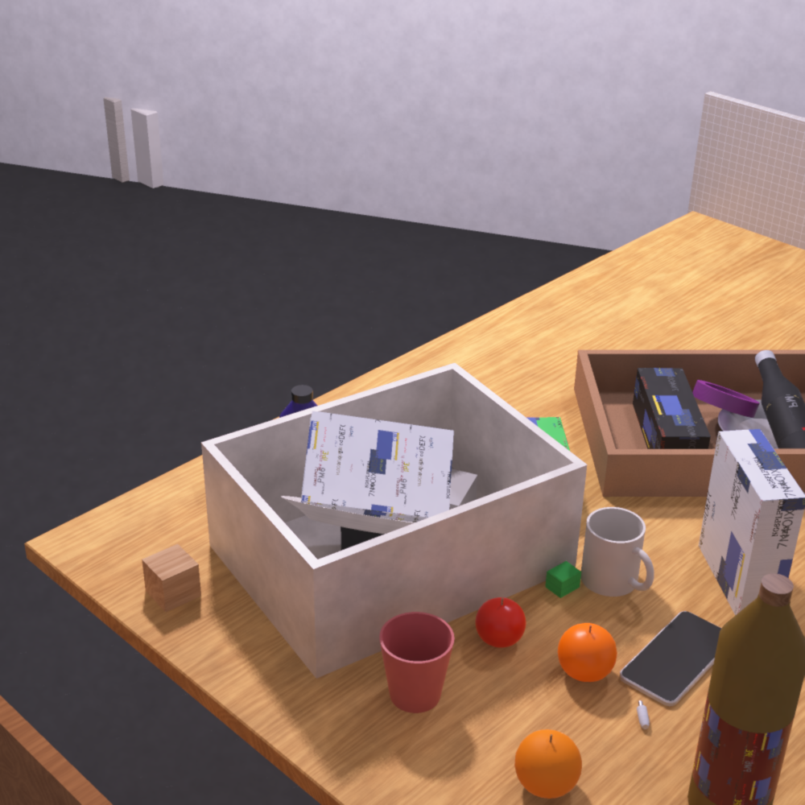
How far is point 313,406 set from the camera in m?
1.83

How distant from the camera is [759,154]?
2590mm

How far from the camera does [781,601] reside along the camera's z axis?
1226 mm

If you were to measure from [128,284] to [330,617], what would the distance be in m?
2.57

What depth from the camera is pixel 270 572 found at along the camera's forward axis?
158.4 cm

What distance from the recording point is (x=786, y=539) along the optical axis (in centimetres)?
158.9

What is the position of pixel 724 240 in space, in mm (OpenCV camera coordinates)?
(660, -332, 2632)

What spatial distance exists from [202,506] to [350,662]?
0.39m

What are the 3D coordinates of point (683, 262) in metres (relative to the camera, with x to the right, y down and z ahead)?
(0.556, -0.276, 2.539)

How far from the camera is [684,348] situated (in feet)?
7.37

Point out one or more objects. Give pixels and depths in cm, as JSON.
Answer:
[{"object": "bottle", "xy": [750, 701], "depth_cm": 126.1}, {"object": "cube", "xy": [171, 577], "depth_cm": 162.7}]

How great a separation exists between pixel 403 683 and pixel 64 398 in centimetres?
209.3

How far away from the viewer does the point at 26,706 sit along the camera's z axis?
2.42 metres

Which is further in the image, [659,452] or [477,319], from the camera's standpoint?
[477,319]

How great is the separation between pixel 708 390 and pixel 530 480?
48.5 cm

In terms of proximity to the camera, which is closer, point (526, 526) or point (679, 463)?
point (526, 526)

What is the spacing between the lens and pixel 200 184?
4.50 metres

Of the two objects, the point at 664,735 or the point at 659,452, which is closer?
the point at 664,735
